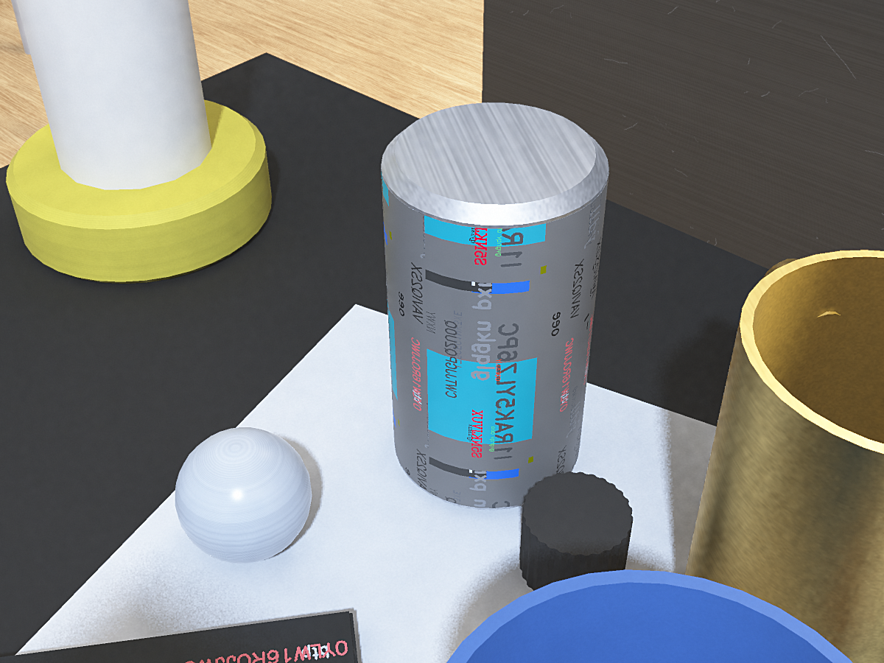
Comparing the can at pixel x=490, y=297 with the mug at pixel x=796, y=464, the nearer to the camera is the mug.
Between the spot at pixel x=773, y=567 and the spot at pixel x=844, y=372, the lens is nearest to the spot at pixel x=773, y=567.
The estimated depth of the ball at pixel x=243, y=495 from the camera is 32 centimeters.
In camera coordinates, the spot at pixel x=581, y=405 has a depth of 36 centimeters.
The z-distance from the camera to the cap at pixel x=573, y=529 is 33 centimeters.
